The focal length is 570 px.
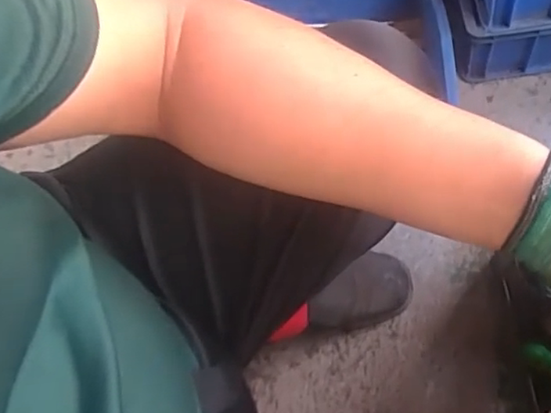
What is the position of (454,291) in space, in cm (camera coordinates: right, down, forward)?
(25.6, 12.2, 79.4)

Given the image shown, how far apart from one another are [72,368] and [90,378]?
10 millimetres

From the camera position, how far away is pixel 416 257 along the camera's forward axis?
2.687 ft

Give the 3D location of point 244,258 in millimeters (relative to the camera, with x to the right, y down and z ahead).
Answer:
(-18, 37, 453)

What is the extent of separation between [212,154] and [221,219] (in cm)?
7.4

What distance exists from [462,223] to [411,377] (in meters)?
0.53

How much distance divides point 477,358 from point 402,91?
21.68 inches

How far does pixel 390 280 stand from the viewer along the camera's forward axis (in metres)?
0.79

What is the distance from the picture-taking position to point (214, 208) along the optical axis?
437 millimetres

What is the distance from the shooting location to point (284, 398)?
0.81 meters

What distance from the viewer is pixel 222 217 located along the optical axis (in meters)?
0.44

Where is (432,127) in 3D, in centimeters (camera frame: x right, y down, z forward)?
(8.7, -4.4, 30.5)

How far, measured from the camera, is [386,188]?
0.32 m

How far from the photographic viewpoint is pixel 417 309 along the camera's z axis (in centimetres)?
80.3

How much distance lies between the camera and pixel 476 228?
30.4cm

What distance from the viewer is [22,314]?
29.8cm
